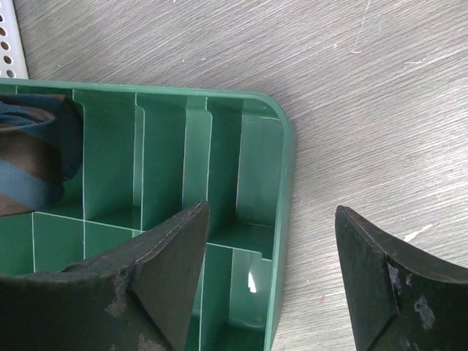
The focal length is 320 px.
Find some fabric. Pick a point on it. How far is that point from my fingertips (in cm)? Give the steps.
Where the fingertips would meet: pixel (269, 212), depth: about 14.9 cm
Fabric: pixel (23, 127), depth: about 17.8 cm
Ahead = object depth - fingertip depth = 17.8 - 14.9 = 2.9 cm
Right of the fingertips: about -14.1 cm
Down from the fingertips: about -4.5 cm
Straight-line distance = sqrt(ahead^2 + right^2 + down^2) = sqrt(2.9^2 + (-14.1)^2 + (-4.5)^2) = 15.1 cm
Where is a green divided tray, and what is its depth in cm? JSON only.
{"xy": [186, 146], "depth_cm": 32.1}
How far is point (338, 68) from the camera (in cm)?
28.0
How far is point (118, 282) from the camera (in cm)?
6.7
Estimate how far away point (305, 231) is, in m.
0.303
